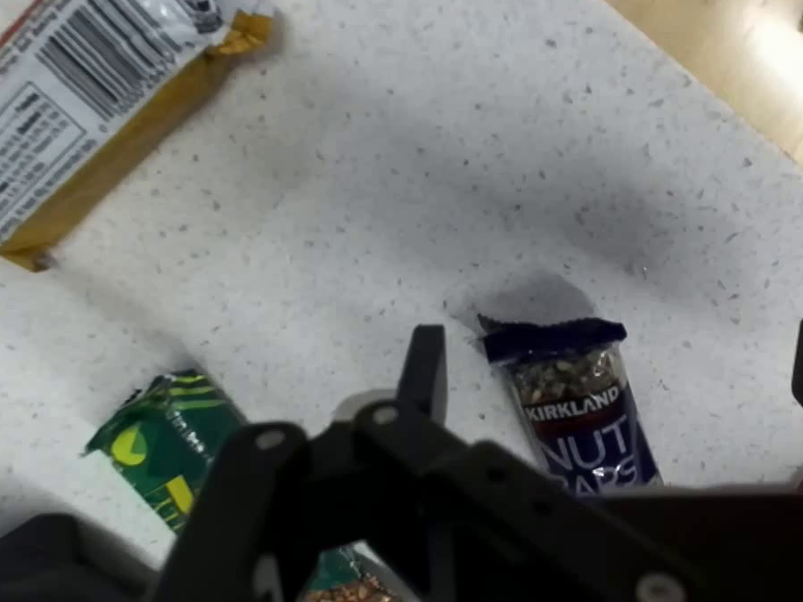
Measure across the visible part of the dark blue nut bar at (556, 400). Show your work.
Actual size ≈ 3.6 cm
Opposite edges: (517, 410), (629, 384)
Size in pixels = √((629 - 517)² + (410 - 384)²) = 115 px
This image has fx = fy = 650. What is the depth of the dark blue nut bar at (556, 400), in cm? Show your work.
Distance from the camera = focal length · actual size / size in pixels = 650 · 3.6 / 115 = 20.3 cm
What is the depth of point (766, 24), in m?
0.314
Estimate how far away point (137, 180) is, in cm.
20.7
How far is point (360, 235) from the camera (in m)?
0.206
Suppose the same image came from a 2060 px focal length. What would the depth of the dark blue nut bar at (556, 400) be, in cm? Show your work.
Distance from the camera = focal length · actual size / size in pixels = 2060 · 3.6 / 115 = 64.5 cm
